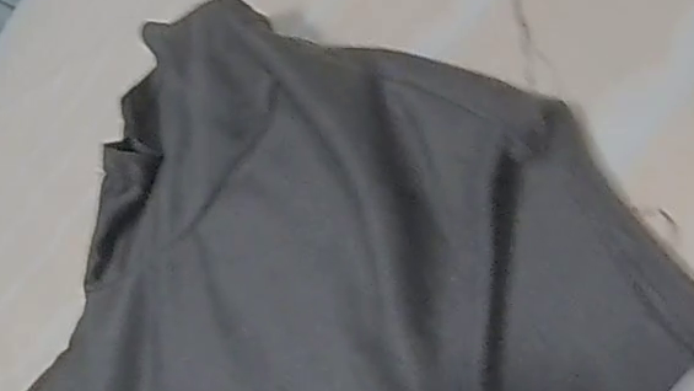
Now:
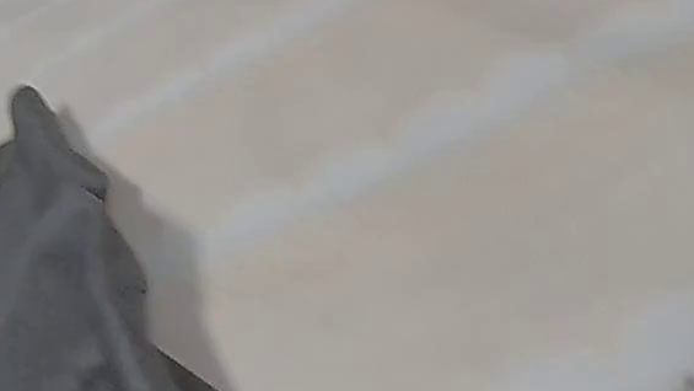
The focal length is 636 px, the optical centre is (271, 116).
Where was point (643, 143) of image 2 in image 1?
out of view
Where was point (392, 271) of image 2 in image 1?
out of view
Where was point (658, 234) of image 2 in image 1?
out of view
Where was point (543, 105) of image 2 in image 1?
out of view
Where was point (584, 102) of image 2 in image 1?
out of view
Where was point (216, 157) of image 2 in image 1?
[276, 8]
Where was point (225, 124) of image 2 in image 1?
out of view
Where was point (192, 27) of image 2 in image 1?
out of view
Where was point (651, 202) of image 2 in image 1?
out of view
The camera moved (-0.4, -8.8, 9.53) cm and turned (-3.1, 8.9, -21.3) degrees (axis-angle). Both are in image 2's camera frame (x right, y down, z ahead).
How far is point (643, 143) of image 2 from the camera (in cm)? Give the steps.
Same point in image 1: out of view, so can't triangulate
Estimated depth ≈ 13.9 cm
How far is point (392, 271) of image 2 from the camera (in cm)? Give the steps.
Same point in image 1: out of view, so can't triangulate
Estimated depth ≈ 15.3 cm
